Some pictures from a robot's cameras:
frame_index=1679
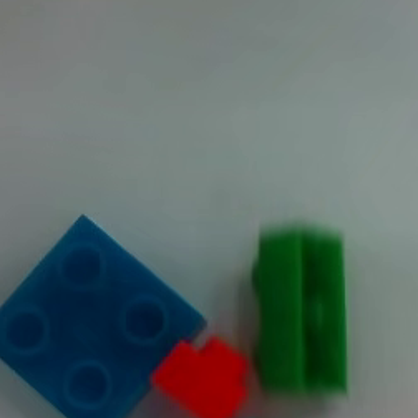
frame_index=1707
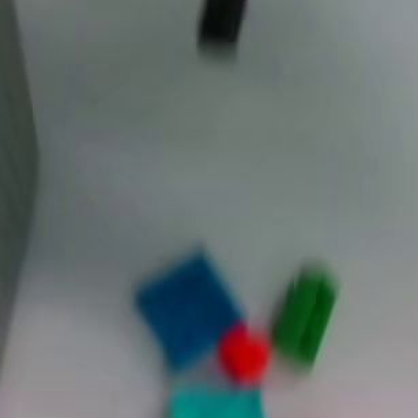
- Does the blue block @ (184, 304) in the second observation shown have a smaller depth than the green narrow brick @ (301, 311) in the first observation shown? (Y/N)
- N
